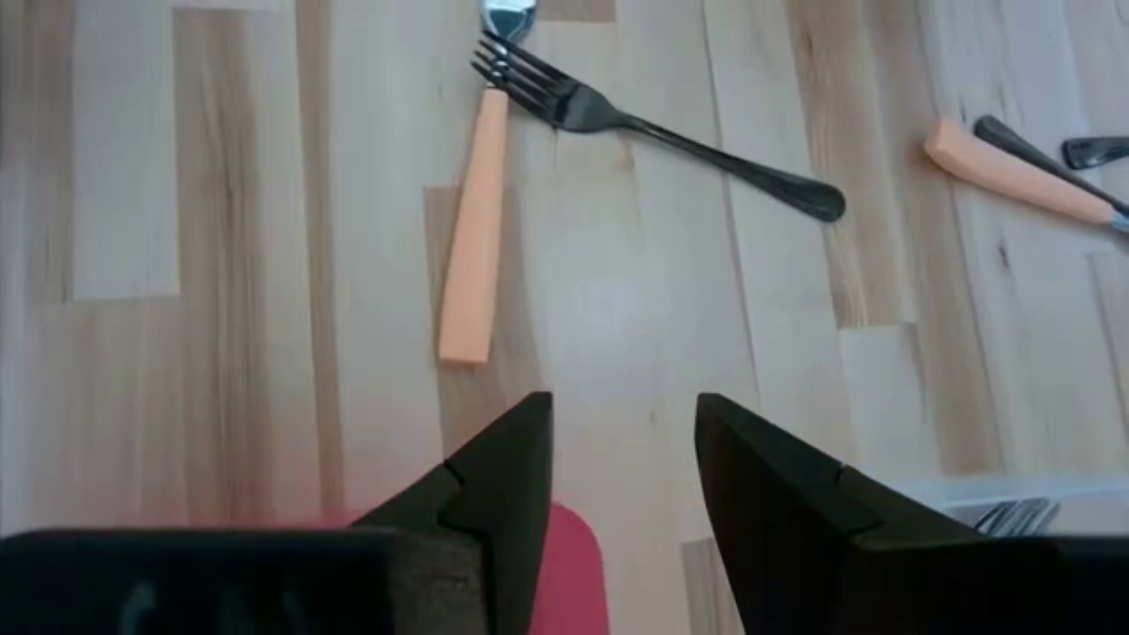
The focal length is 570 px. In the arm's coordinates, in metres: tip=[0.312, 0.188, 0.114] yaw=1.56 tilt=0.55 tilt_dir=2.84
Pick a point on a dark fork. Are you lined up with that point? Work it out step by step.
Dark fork: at (680, 136)
Going straight down, the gripper lands at: (545, 417)
Gap right in the picture ≈ 0.058 m
Gap up in the picture ≈ 0.121 m
Picture right, in the arm's axes = (cos(yaw), sin(yaw)) = (cos(1.56), sin(1.56)) = (0.011, 1.000)
Picture up, in the arm's axes = (-sin(yaw), cos(yaw)) = (-1.000, 0.011)
Move = gap right * picture right + gap up * picture up = 0.058 * (0.011, 1.000) + 0.121 * (-1.000, 0.011) = (-0.120, 0.059) m
New position = tip + move = (0.312, 0.188) + (-0.120, 0.059) = (0.192, 0.247) m
Length of the move = sqrt((-0.120)^2 + 0.059^2) = 0.134 m
Lined up (within 0.02 m)? 0.134 >= 0.02, so no
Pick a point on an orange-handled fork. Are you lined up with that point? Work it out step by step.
Orange-handled fork: at (470, 230)
Going straight down, the gripper lands at: (545, 417)
Gap right in the picture ≈ -0.031 m
Gap up in the picture ≈ 0.071 m
Picture right, in the arm's axes = (cos(yaw), sin(yaw)) = (cos(1.56), sin(1.56)) = (0.011, 1.000)
Picture up, in the arm's axes = (-sin(yaw), cos(yaw)) = (-1.000, 0.011)
Move = gap right * picture right + gap up * picture up = -0.031 * (0.011, 1.000) + 0.071 * (-1.000, 0.011) = (-0.071, -0.030) m
New position = tip + move = (0.312, 0.188) + (-0.071, -0.030) = (0.241, 0.158) m
Length of the move = sqrt((-0.071)^2 + (-0.030)^2) = 0.077 m
Lined up (within 0.02 m)? 0.077 >= 0.02, so no
